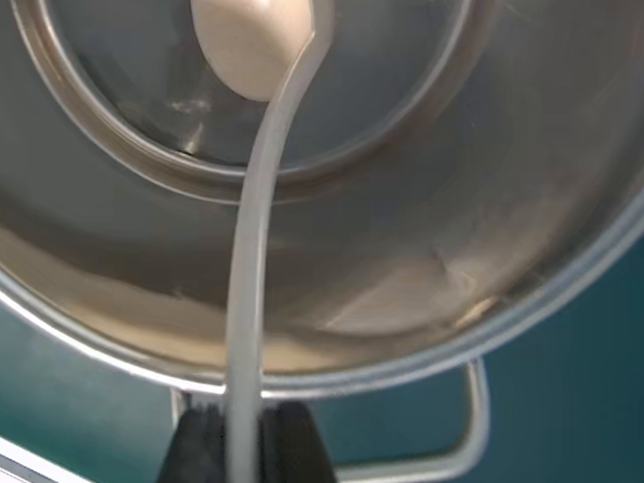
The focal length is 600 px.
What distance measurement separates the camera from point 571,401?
0.432 m

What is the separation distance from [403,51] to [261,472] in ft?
0.921

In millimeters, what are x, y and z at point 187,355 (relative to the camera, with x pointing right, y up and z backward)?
(-42, -31, -188)

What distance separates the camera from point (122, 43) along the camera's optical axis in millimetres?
300

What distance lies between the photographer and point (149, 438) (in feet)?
1.266

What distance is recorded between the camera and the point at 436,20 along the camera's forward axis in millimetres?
329

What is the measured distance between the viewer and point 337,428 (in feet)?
1.340

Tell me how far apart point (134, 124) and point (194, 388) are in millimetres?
182

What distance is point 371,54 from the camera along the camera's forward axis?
0.328 metres

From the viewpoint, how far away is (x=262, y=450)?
0.300 feet

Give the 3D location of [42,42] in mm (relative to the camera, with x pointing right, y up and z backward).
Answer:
(-147, 96, -285)

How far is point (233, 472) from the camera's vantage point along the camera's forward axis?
84 millimetres

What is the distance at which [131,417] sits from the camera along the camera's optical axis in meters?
0.379

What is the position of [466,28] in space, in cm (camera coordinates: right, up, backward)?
(7.7, 11.0, -33.1)
